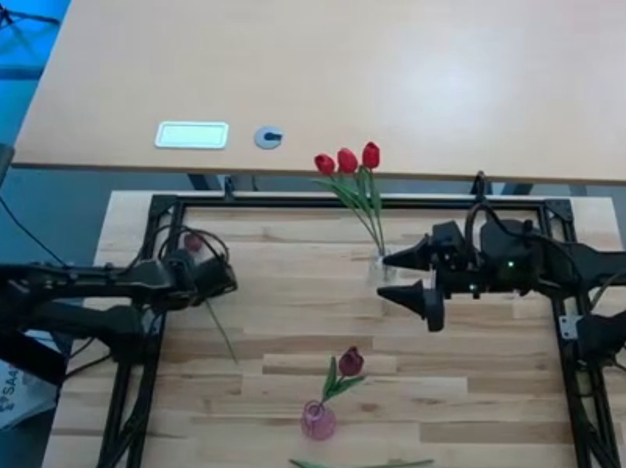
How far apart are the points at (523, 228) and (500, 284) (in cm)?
9.7
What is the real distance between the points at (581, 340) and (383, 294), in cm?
43.5
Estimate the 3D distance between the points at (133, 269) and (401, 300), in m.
0.450
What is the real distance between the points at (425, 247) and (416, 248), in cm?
1.5
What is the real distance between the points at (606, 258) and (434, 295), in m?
0.240
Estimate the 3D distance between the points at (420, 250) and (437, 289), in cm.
10.5
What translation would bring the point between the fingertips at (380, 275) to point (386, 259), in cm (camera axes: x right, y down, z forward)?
1.1, -2.4, 1.9
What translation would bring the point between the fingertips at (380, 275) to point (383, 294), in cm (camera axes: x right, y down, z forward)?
0.3, 2.8, -2.8
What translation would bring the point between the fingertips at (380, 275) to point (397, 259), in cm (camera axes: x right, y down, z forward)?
2.8, -2.4, 1.7
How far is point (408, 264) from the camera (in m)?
0.777
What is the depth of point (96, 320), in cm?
86.1
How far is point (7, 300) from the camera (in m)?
0.710
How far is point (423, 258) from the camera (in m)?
0.767
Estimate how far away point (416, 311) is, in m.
0.718
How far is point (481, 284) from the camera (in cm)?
69.3
